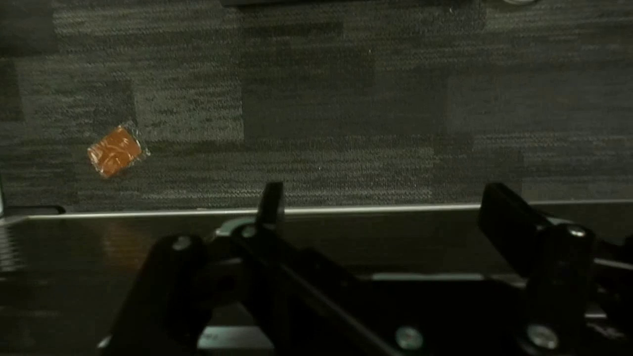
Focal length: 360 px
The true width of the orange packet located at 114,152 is 11.0 centimeters.
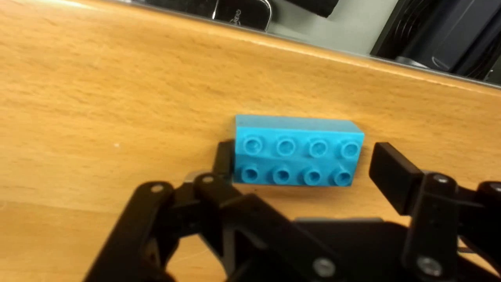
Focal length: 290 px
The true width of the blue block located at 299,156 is 3.9 centimeters.
